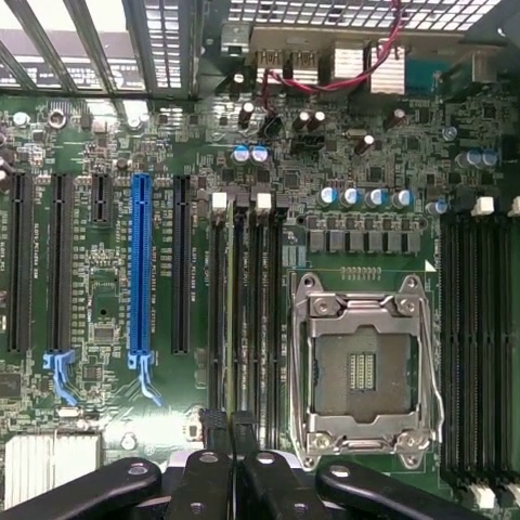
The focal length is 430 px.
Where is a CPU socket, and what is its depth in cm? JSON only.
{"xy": [365, 395], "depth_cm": 22.1}
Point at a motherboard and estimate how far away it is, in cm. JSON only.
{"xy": [163, 262], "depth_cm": 22.0}
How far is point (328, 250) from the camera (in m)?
0.224
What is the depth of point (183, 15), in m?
0.151
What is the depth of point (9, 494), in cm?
20.6
